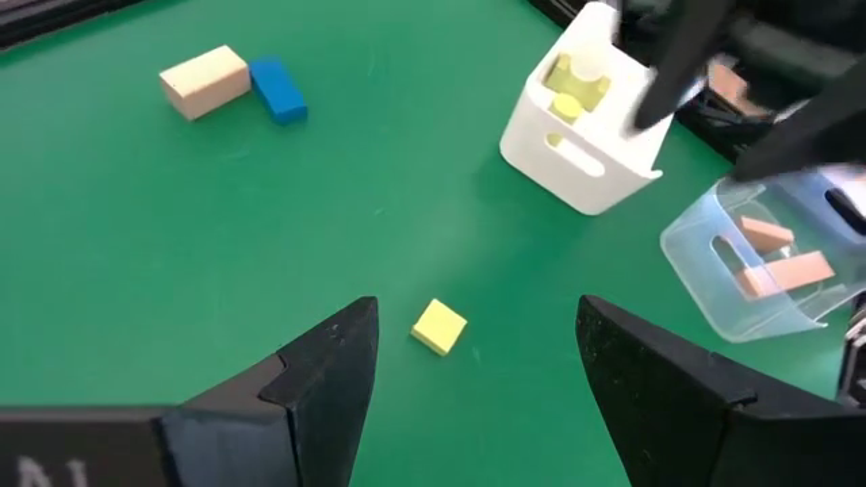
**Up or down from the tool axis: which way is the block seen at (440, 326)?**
down

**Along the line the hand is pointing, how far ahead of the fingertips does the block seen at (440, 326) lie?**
18.9 cm

